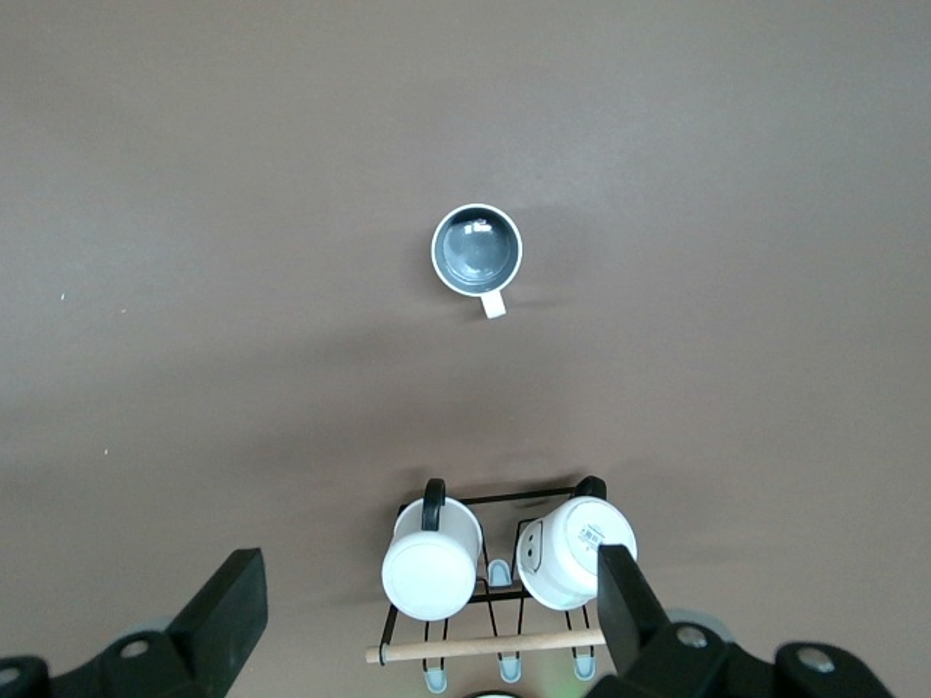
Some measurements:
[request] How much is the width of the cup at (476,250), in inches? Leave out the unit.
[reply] 3.5
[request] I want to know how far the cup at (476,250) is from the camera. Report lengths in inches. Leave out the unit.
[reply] 23.3
